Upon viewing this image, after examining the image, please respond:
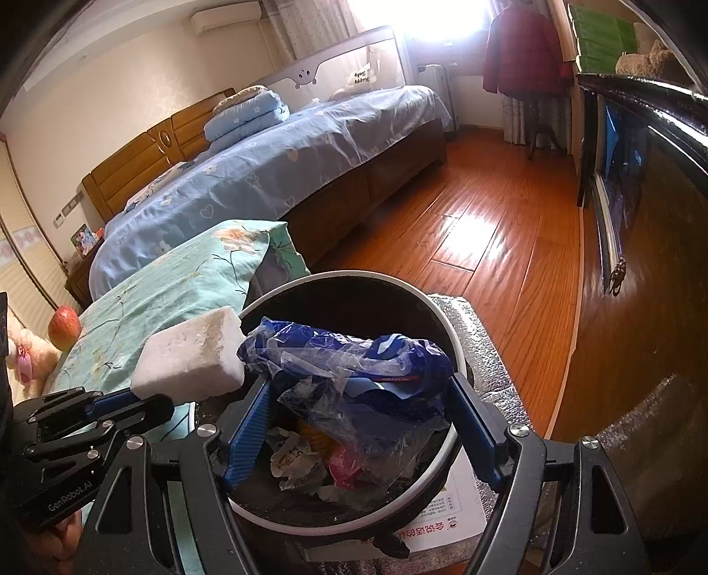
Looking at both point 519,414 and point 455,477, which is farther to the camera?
point 519,414

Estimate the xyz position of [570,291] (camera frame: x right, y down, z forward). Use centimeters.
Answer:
(64.6, -3.7, 65.4)

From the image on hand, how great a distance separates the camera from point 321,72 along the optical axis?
1455 millimetres

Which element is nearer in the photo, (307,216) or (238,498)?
(238,498)

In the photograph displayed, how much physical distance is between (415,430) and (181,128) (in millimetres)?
2869

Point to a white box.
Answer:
(452, 513)

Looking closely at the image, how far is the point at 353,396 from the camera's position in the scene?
0.296ft

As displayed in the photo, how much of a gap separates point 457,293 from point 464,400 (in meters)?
0.74

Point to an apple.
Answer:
(64, 327)

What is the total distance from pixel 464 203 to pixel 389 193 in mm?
341

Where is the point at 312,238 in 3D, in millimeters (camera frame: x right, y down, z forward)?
(-157, -219, 884)

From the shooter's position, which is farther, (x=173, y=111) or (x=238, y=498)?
(x=173, y=111)

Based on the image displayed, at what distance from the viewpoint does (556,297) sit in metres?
0.66

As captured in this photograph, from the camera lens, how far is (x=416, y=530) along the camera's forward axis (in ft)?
0.80

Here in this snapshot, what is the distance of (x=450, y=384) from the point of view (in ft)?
0.32

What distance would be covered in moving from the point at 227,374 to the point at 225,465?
6.9 cm

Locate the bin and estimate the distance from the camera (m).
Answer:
[420,317], 0.197 m

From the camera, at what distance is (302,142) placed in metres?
0.71

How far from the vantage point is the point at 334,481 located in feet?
0.67

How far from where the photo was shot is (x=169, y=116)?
5.252 feet
